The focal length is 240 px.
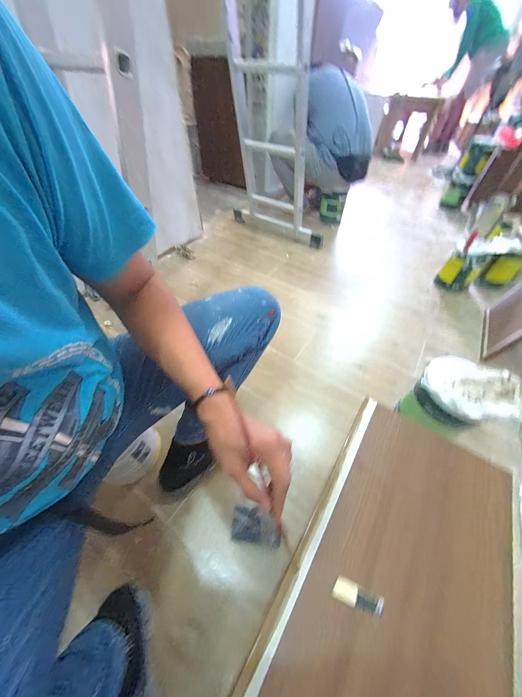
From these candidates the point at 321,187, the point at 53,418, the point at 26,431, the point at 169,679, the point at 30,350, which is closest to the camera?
the point at 30,350

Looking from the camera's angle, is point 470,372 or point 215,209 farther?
point 215,209

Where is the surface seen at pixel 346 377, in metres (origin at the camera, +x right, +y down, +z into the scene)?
(0.321, 0.109, 0.889)

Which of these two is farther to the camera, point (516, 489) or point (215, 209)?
point (215, 209)

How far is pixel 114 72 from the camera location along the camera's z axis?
49.0 centimetres

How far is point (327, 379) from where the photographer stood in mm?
879

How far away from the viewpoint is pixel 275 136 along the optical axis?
1.58 meters

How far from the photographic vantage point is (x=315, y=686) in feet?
0.98

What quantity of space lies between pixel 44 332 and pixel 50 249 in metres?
0.07

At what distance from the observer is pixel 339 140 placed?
4.513 ft

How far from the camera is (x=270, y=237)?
5.112ft

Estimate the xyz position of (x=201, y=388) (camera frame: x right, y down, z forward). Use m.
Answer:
(-0.085, 0.056, 0.338)

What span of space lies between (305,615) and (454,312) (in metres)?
1.25

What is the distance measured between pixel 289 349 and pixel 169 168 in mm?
1133

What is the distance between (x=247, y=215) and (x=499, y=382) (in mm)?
1607

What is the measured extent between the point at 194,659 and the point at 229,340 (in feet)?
1.99

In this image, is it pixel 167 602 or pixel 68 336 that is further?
pixel 167 602

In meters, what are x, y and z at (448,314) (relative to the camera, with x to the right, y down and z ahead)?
(0.865, -0.154, 1.096)

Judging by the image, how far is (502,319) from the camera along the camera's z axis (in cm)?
106.3

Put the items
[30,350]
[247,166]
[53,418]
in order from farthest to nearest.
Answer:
1. [247,166]
2. [53,418]
3. [30,350]

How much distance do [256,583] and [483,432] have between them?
30.87 inches

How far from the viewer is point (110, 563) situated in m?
0.52

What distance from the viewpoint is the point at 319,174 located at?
152.5 centimetres
